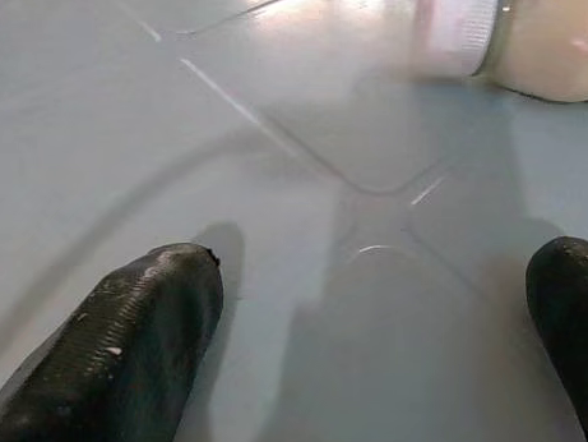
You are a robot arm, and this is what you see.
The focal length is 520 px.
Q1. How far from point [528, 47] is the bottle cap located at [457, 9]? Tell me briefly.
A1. The bottle cap located at [457, 9] and point [528, 47] sit about 23 millimetres from each other.

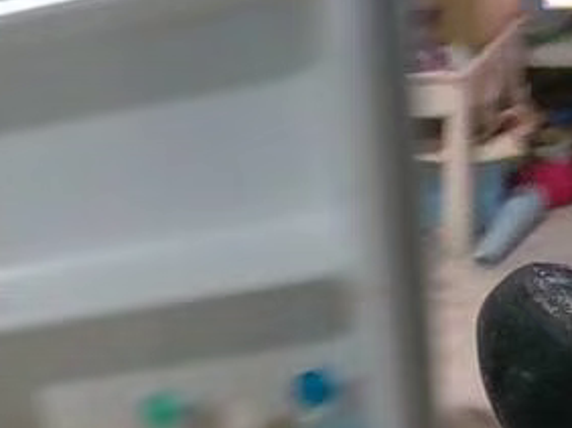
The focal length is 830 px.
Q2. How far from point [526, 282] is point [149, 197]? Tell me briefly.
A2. Point [149, 197] and point [526, 282] sit about 482 millimetres from each other.

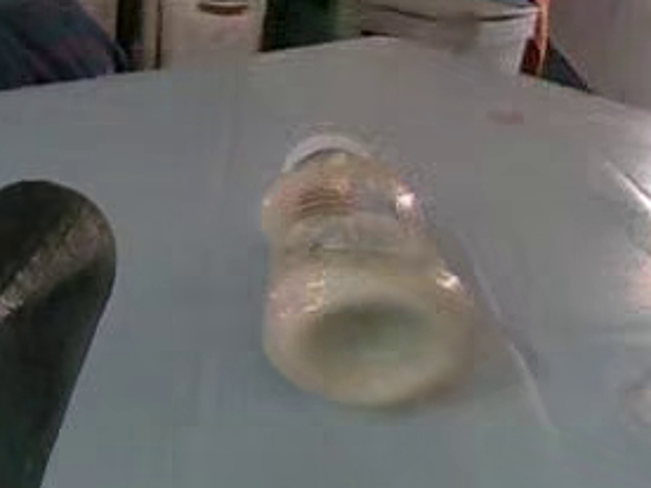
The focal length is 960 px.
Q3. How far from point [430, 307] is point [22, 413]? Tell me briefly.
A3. Point [22, 413] and point [430, 307] sit about 213 millimetres from each other.

